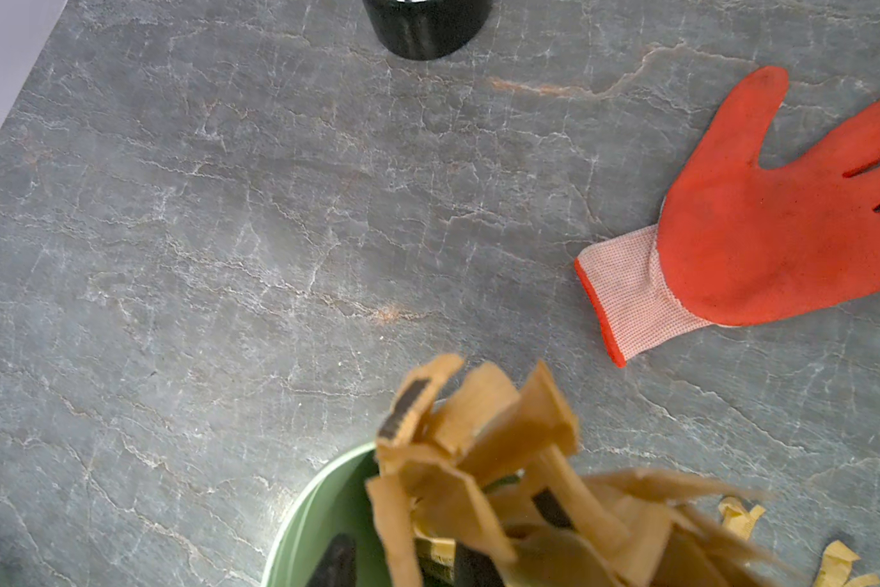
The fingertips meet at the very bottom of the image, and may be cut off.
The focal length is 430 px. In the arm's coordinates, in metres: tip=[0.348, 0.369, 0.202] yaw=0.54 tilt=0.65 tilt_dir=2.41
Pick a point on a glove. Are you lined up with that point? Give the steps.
Glove: pixel (765, 245)
Where the gripper would land, going straight down: (466, 449)
Gap right in the image ~ 0.170 m
Gap up in the image ~ 0.110 m
Image right, in the arm's axes = (cos(yaw), sin(yaw)) = (cos(0.54), sin(0.54)) = (0.858, 0.514)
Image up, in the arm's axes = (-sin(yaw), cos(yaw)) = (-0.514, 0.858)
Move = gap right * image right + gap up * image up = 0.170 * (0.858, 0.514) + 0.110 * (-0.514, 0.858) = (0.089, 0.182) m
New position = tip + move = (0.348, 0.369) + (0.089, 0.182) = (0.437, 0.551) m
Distance to move = sqrt(0.089**2 + 0.182**2) = 0.203 m
Lined up (within 0.02 m)? 0.203 >= 0.02, so no
